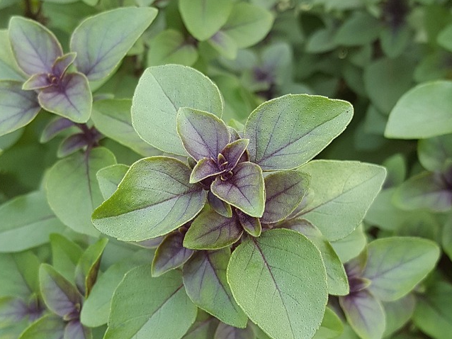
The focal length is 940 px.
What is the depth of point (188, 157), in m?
0.31
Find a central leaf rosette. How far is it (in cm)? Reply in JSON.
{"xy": [239, 206], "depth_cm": 28.6}
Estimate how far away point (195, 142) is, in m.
0.30
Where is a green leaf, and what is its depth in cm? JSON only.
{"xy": [281, 286], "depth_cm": 29.4}
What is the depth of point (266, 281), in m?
0.29
